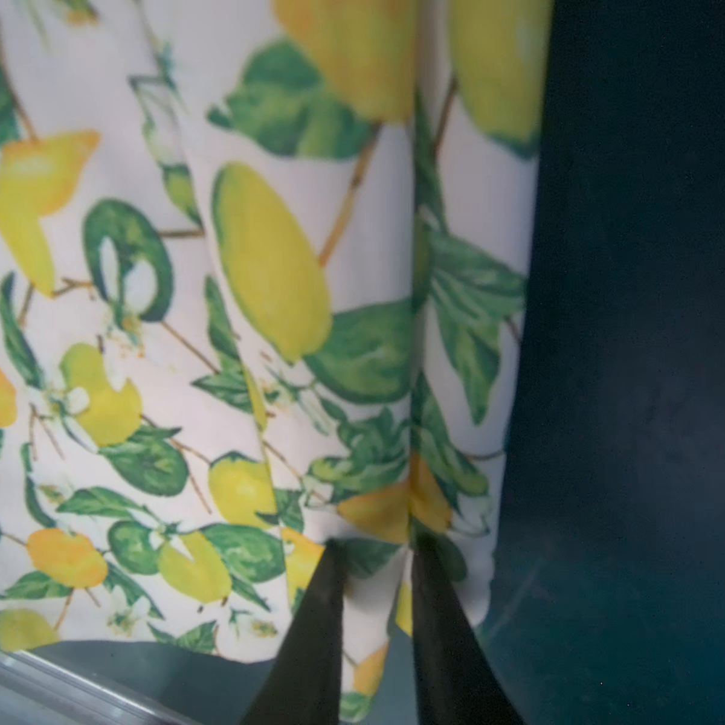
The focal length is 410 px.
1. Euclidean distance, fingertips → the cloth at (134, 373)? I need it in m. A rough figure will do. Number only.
0.06
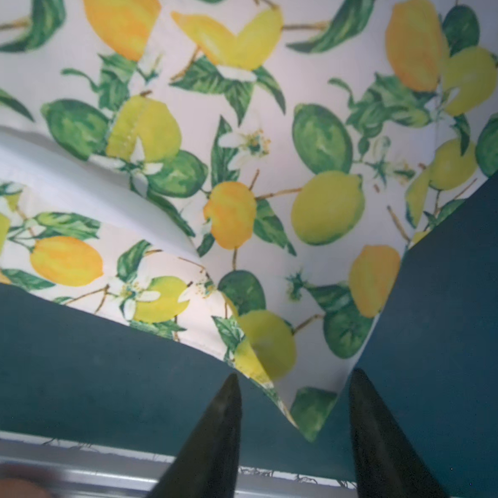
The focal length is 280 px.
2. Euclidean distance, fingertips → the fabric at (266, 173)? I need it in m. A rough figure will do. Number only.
0.07
